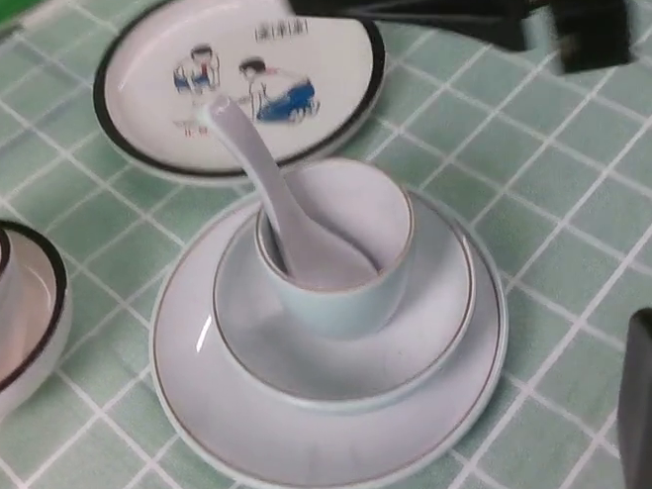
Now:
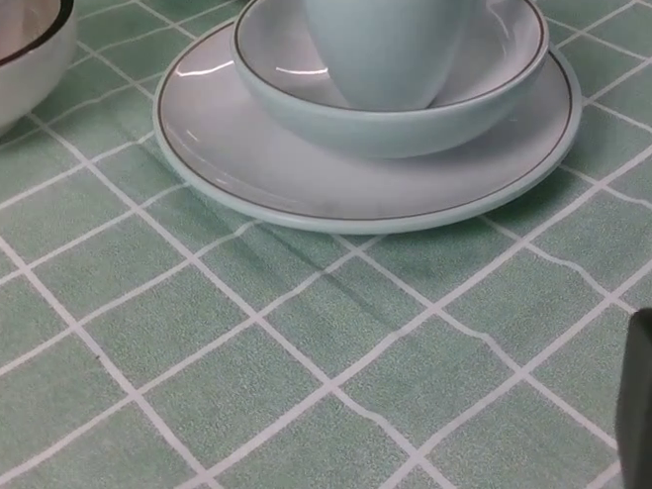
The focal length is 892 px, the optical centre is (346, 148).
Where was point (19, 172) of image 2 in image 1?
[45, 428]
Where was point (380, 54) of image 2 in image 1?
[338, 326]
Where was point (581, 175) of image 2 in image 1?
[512, 379]
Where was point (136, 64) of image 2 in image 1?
[121, 279]
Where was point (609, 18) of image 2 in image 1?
[527, 167]
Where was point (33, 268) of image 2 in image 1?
out of view
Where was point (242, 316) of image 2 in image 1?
out of view
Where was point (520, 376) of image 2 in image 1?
out of view
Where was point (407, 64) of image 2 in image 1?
[361, 326]
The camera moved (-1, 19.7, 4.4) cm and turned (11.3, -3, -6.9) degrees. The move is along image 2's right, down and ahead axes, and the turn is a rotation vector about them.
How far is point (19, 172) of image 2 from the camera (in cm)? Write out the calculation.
In image 1: (45, 428)
Lens distortion: small
With the camera's turn undone = (45, 428) rotated by (-11.3, 3, 6.9) degrees = (30, 590)
Shift in y = 590 - 172 = 418 px
Pixels from centre = 590 - 148 = 442 px
Depth = (focal length × move down - pixels from centre × move ahead) / shift = (892 × 19.7 - 442 × 4.4) / 418 = (17572.4 - 1944.8) / 418 = 15627.6 / 418 = 37.4 cm
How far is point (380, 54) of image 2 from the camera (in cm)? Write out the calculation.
In image 1: (338, 326)
Lens distortion: small
With the camera's turn undone = (338, 326) rotated by (-11.3, 3, 6.9) degrees = (352, 519)
Shift in y = 519 - 54 = 465 px
Pixels from centre = 519 - 148 = 371 px
Depth = (focal length × move down - pixels from centre × move ahead) / shift = (892 × 19.7 - 371 × 4.4) / 465 = (17572.4 - 1632.4) / 465 = 15940 / 465 = 34.3 cm
